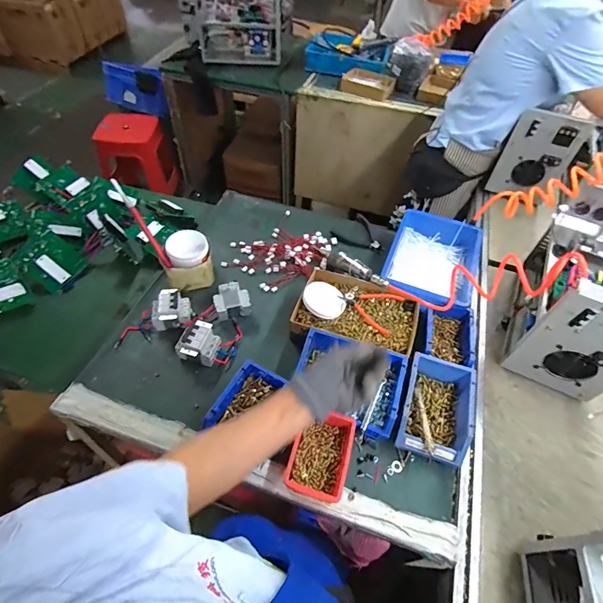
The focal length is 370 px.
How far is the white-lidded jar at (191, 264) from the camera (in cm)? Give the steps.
Opposite edges: (188, 229), (188, 291)
True span parallel to the image plane ≈ 15.2 cm
Span in pixels = 291 - 229 = 62 px
Distance = focal length · true span / span in pixels = 370 · 15.2 / 62 = 90.7 cm
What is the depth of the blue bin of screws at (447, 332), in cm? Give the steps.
Opposite edges: (455, 305), (455, 363)
True span parallel to the image plane ≈ 12.7 cm
Span in pixels = 363 - 305 = 58 px
Distance = focal length · true span / span in pixels = 370 · 12.7 / 58 = 81.0 cm
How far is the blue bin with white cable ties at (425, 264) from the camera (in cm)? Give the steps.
Opposite edges: (390, 247), (478, 273)
True span parallel to the image plane ≈ 24.0 cm
Span in pixels = √((478 - 390)² + (273 - 247)²) = 92 px
Distance = focal length · true span / span in pixels = 370 · 24.0 / 92 = 96.5 cm
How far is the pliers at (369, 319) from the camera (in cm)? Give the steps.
Opposite edges: (339, 300), (406, 300)
True span parallel to the image plane ≈ 15.4 cm
Span in pixels = 406 - 339 = 67 px
Distance = focal length · true span / span in pixels = 370 · 15.4 / 67 = 85.0 cm
